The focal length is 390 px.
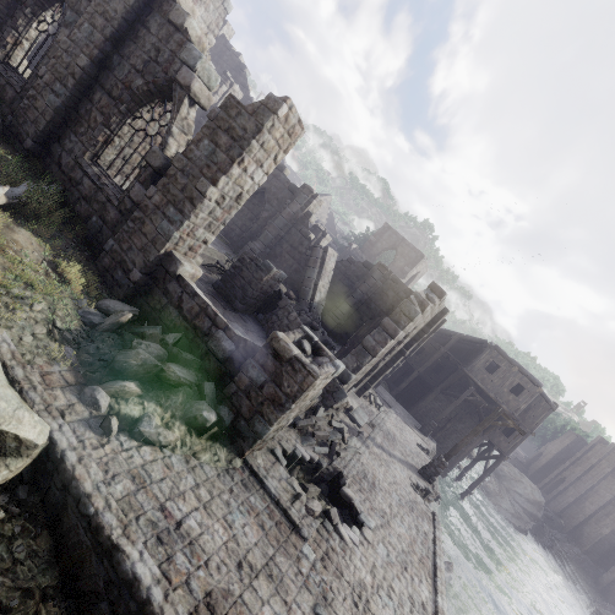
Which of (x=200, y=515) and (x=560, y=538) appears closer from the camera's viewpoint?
(x=200, y=515)

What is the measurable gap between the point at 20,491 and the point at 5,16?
14.6m

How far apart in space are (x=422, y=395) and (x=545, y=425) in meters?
54.6

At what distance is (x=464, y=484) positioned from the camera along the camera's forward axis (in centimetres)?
3606

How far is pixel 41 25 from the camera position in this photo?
12.4m

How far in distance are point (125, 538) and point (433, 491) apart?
16.1m

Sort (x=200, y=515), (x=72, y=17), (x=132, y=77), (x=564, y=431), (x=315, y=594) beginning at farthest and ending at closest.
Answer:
(x=564, y=431) → (x=72, y=17) → (x=132, y=77) → (x=315, y=594) → (x=200, y=515)

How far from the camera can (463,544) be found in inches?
849

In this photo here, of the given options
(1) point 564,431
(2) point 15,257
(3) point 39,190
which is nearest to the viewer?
(2) point 15,257

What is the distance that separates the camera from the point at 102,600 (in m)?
4.38

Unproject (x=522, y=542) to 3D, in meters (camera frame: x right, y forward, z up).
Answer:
(19.49, 35.25, -21.40)

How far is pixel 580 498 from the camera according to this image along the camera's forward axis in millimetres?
50850

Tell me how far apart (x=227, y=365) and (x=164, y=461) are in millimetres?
2630

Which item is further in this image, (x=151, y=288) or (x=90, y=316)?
(x=151, y=288)

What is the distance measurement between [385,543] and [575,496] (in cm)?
5630

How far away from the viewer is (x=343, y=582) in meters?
7.29

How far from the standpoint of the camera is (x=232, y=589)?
526 cm

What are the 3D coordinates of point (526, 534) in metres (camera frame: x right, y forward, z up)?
(21.86, 38.91, -22.86)

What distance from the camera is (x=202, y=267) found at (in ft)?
51.0

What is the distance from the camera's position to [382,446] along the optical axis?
17.2m

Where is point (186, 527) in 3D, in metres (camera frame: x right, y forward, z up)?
(-1.77, 5.54, -3.22)

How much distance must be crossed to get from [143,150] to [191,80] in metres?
4.83

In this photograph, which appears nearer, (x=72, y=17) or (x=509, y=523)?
(x=72, y=17)
